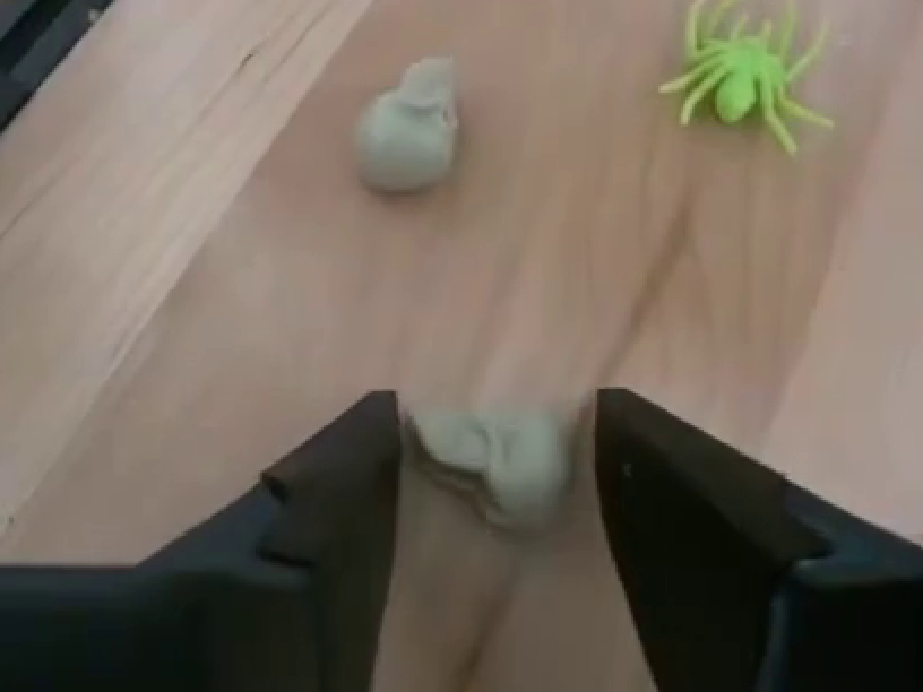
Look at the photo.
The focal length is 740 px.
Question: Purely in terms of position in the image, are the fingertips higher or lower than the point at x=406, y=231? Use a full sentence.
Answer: In the image, the fingertips appear lower than the point at x=406, y=231.

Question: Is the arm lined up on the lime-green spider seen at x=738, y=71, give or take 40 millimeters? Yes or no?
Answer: no

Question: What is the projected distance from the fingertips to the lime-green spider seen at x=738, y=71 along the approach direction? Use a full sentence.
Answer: The axial distance from the jaws to the lime-green spider seen at x=738, y=71 is 42 millimeters.

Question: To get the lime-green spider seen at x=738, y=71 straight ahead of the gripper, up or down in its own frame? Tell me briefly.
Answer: Move the gripper up.

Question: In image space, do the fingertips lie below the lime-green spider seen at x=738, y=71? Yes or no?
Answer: Yes.

